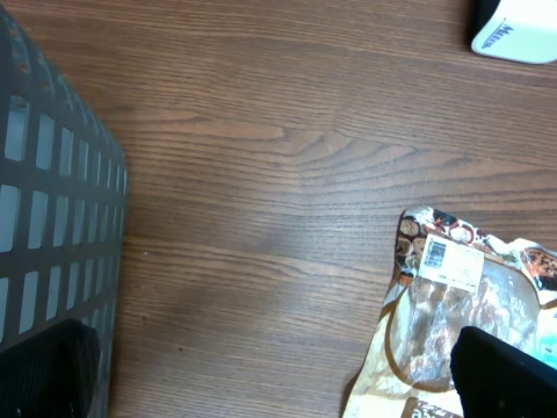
Input: Find the distance between the surface at (x=342, y=110) and the camera.
Output: 370mm
Input: Where along the depth axis is the surface at (x=205, y=254), counting from the camera?
Output: 355mm
Input: What is the Euclidean distance between the surface at (x=231, y=394) and the surface at (x=207, y=221)?
Output: 163mm
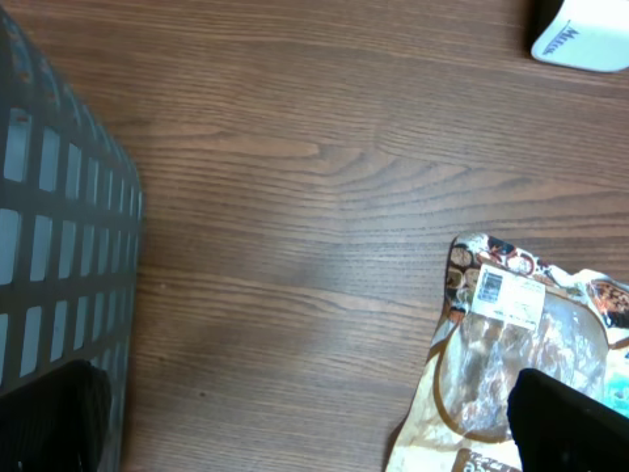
Input: Find the distance between the surface at (x=250, y=321) and the camera.
Output: 354mm
Input: Where along the depth axis is the surface at (x=395, y=110), counting from the camera?
Output: 371mm
Input: What is the Euclidean distance between the surface at (x=169, y=403) and the surface at (x=67, y=119)?
Output: 250mm
